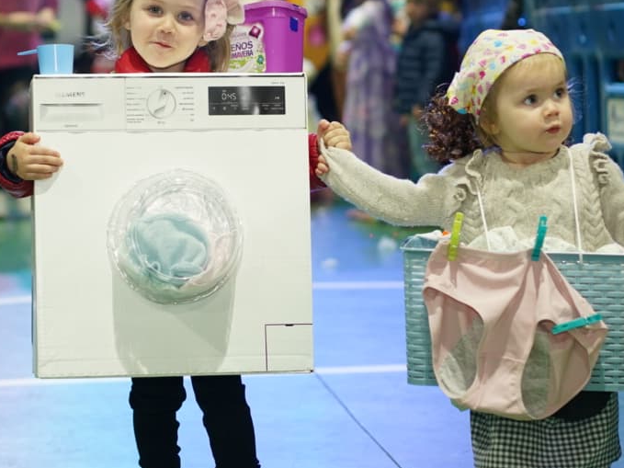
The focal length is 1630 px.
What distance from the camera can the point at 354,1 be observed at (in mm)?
11641

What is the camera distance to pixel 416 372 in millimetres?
3524

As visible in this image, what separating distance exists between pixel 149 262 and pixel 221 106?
0.37m

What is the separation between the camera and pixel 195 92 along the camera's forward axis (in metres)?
3.43

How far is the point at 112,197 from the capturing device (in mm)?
3440

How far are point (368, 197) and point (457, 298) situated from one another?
336 mm

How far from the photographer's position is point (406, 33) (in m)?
10.1

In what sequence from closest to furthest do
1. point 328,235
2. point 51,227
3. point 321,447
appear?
point 51,227 → point 321,447 → point 328,235

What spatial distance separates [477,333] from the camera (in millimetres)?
3424

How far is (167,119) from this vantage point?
343 centimetres

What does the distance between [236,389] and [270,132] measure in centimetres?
68

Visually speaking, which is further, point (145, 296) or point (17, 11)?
point (17, 11)

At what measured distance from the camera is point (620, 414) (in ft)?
16.5

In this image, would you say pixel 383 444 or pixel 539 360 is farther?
pixel 383 444

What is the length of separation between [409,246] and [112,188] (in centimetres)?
64

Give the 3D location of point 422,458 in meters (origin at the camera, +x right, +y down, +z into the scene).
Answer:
(0.30, 0.61, 4.50)

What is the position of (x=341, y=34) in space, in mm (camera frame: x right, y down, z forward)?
(213, -1445, 11760)

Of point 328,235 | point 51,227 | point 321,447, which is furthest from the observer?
point 328,235

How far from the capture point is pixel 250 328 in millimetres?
3442

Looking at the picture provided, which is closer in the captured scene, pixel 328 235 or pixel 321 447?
pixel 321 447

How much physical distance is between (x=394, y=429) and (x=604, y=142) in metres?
1.51

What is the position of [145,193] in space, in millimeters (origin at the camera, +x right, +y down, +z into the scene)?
(-349, -85, 3415)

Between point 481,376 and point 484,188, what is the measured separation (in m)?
0.45
